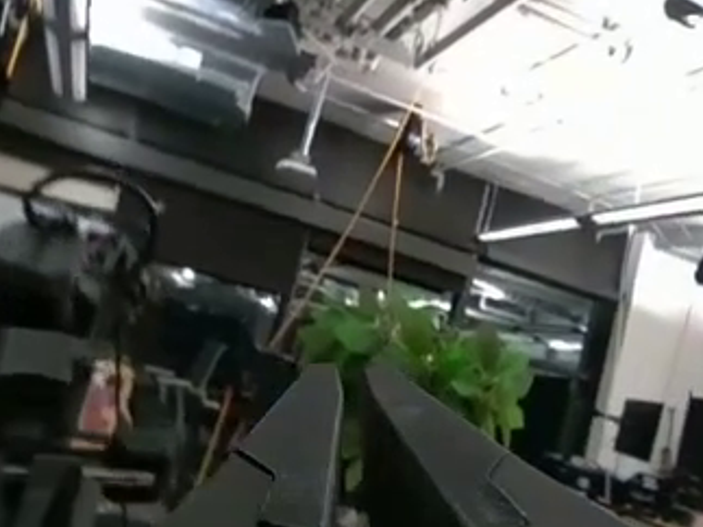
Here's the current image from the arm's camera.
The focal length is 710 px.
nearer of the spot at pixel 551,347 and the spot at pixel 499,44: The spot at pixel 499,44.
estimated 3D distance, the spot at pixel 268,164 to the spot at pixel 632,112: 2.23 metres.
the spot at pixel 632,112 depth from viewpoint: 4.40 metres.
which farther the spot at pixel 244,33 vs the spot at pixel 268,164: The spot at pixel 268,164.
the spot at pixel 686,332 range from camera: 4.49 metres.
